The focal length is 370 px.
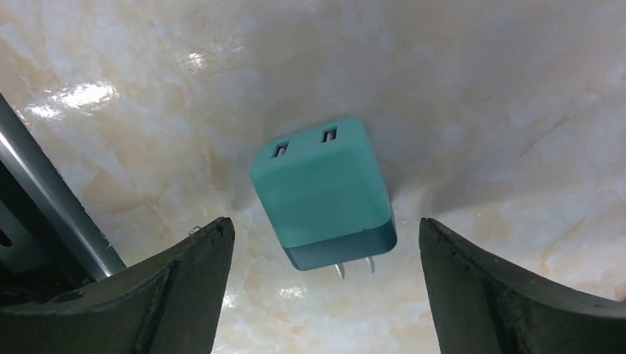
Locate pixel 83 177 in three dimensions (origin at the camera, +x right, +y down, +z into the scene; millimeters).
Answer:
(-98, 0, 160)

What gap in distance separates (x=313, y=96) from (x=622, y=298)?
0.171 meters

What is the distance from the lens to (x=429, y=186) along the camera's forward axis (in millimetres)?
147

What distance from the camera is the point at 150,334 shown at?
0.258 feet

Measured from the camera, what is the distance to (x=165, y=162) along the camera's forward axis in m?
0.152

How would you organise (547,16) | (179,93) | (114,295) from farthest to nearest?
(179,93)
(547,16)
(114,295)

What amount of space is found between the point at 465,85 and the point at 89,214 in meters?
0.167

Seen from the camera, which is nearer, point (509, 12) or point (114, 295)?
point (114, 295)

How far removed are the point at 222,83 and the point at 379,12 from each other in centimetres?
5.9

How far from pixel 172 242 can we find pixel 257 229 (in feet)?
0.138

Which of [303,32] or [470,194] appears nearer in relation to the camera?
[303,32]

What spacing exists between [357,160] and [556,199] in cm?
8.9

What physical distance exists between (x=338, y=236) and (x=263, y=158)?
0.122 feet

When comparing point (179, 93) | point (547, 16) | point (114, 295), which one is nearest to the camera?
point (114, 295)

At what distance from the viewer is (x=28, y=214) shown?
170 mm

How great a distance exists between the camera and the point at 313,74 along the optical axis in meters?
0.129

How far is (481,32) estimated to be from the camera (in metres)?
0.117

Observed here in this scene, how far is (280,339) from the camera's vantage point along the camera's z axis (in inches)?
8.06

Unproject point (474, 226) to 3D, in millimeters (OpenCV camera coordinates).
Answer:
(68, 21, 155)

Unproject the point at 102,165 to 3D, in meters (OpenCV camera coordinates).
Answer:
(-0.087, -0.005, 0.156)

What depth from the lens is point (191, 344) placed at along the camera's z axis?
103 mm

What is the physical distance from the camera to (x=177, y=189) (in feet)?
0.521

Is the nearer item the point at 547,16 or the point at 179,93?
the point at 547,16
